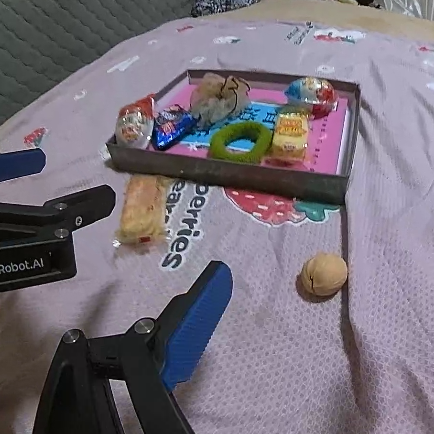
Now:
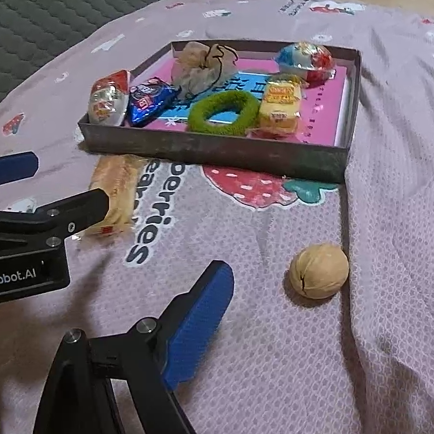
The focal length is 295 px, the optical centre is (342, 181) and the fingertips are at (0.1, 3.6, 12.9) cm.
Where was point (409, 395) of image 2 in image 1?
[394, 369]
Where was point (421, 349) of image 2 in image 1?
[405, 337]
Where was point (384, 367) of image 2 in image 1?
[374, 346]
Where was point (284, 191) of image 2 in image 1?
[295, 211]
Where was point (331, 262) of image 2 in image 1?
[333, 267]
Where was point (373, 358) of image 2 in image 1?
[365, 338]
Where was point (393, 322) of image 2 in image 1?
[382, 315]
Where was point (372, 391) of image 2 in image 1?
[364, 364]
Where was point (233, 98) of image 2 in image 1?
[249, 128]
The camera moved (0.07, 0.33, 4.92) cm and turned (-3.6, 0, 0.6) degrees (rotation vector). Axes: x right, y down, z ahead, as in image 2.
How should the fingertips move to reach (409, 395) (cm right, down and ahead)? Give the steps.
Match in image 1: (394, 369)
Lens distortion: too large to triangulate
Depth by eye ~ 11.6 cm
Right of the camera ~ 3.4 cm
Down from the camera ~ 10.7 cm
From the fingertips = (right, down, depth) - fingertips = (3.4, 10.7, 11.6) - (0.1, 3.6, 12.9) = (3.3, 7.1, -1.3) cm
Between the fingers? no
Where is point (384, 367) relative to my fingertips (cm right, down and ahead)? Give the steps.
Match in image 1: (374, 346)
Lens distortion: too large to triangulate
Depth by eye ~ 12.2 cm
Right of the camera ~ 2.1 cm
Down from the camera ~ 9.1 cm
From the fingertips = (right, down, depth) - fingertips = (2.1, 9.1, 12.2) - (0.1, 3.6, 12.9) = (2.0, 5.5, -0.7) cm
Between the fingers? no
